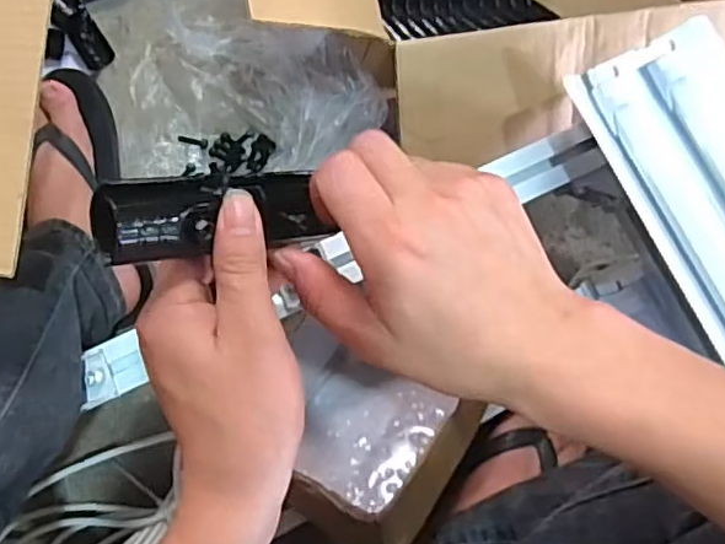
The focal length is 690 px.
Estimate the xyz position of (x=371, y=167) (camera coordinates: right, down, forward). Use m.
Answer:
(0.002, -0.045, 0.297)

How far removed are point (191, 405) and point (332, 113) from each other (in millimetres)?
443

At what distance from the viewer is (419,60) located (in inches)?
23.60

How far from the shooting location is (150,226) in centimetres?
27.4

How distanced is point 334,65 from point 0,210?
15.02 inches

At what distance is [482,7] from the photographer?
2.082ft

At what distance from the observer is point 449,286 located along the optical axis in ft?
0.94

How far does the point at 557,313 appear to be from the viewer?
0.992 feet

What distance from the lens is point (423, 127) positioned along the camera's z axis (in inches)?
24.73

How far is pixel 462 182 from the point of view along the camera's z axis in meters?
0.30

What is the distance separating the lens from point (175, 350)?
0.930 feet

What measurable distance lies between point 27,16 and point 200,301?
0.23 metres

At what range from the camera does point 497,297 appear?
11.49 inches

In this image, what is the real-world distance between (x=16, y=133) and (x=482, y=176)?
27.0 cm

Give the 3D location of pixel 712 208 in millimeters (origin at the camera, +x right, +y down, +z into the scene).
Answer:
(253, -52, 572)

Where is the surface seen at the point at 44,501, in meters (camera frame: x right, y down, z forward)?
(-0.299, 0.213, 0.631)
